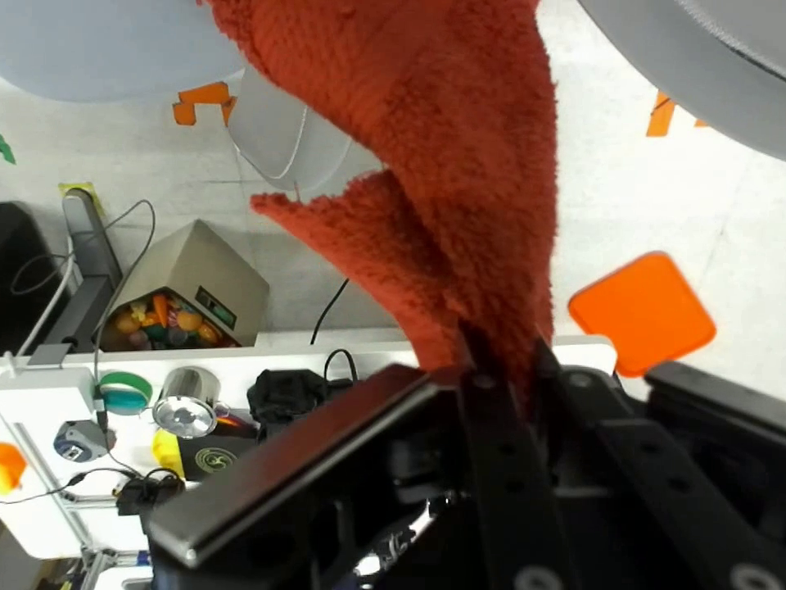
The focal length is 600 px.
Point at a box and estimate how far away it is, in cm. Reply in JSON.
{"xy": [223, 274], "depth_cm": 147.4}
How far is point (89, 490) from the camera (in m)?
1.151
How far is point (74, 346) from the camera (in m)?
1.012
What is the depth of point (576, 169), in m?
1.367
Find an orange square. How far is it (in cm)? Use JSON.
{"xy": [644, 310], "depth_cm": 157.6}
